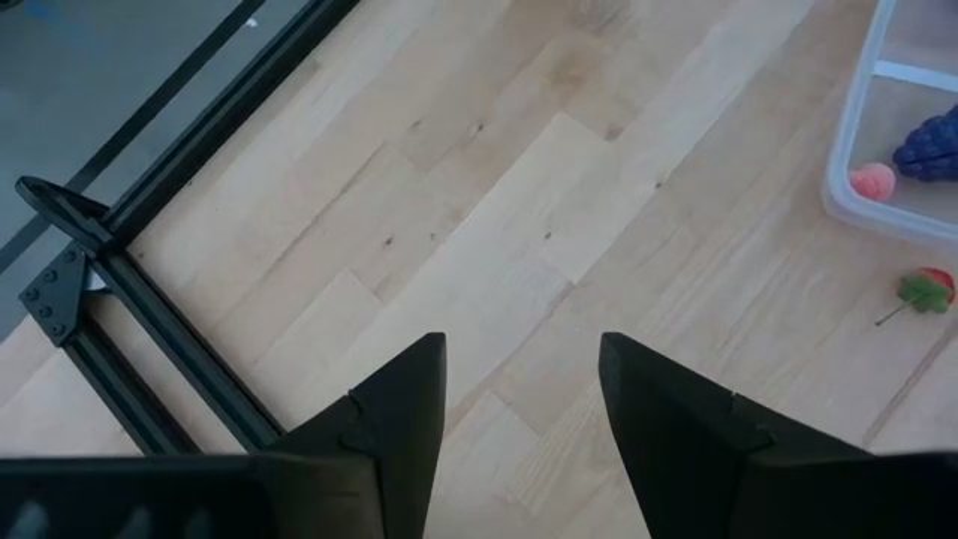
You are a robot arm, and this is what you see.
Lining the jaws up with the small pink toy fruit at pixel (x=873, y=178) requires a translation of 23 cm right and 1 cm up.
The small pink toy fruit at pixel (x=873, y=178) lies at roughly 29 cm from the camera.
